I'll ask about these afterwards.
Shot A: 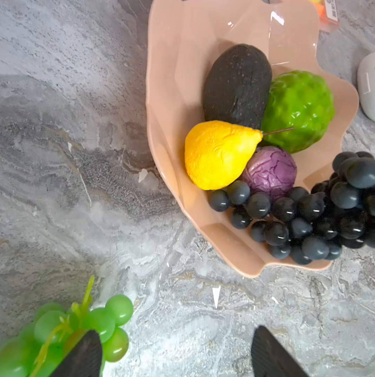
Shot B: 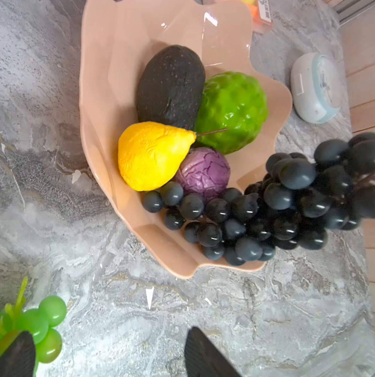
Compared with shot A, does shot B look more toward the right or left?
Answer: right
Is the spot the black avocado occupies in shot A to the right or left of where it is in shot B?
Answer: right
